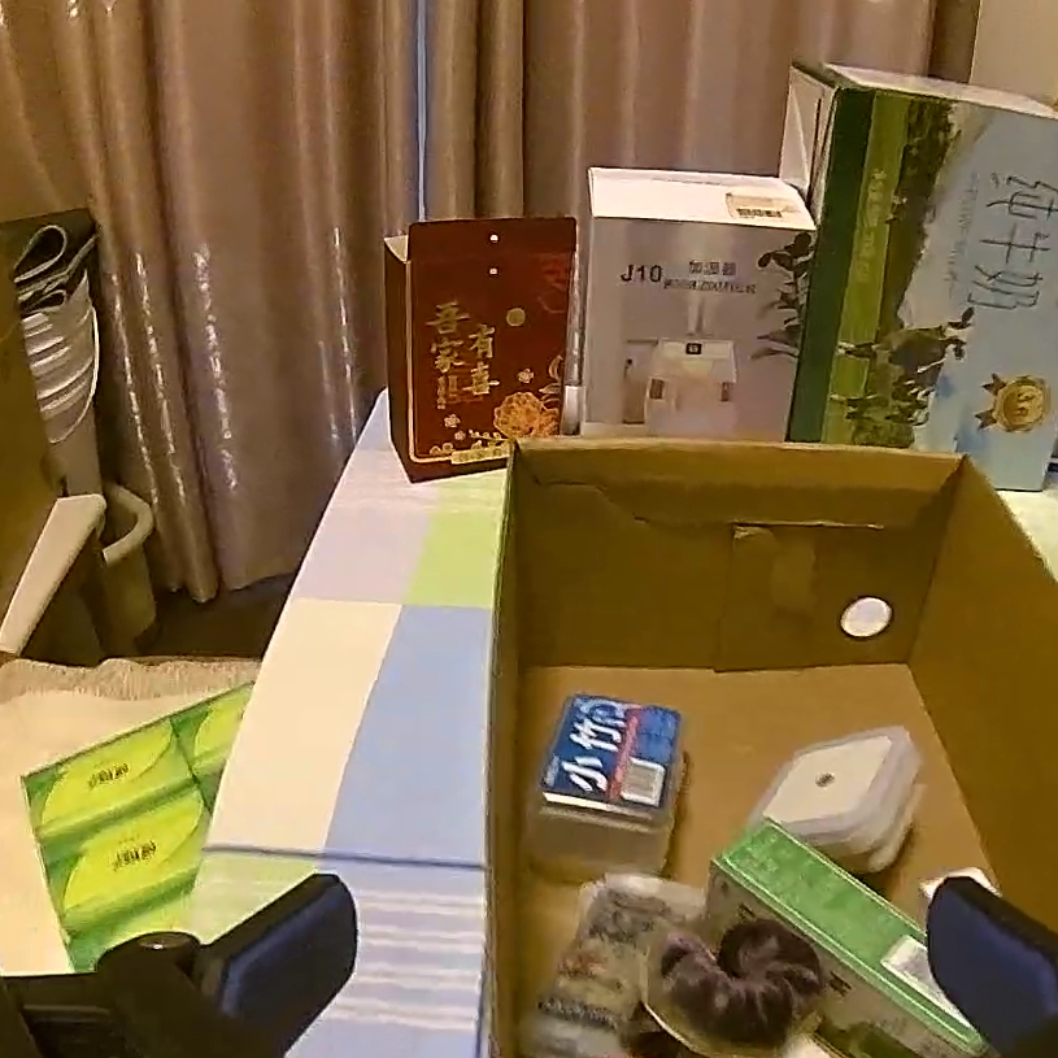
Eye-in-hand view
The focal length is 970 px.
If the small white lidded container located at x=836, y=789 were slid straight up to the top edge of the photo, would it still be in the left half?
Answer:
No
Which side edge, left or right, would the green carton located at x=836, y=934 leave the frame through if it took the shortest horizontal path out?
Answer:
Right
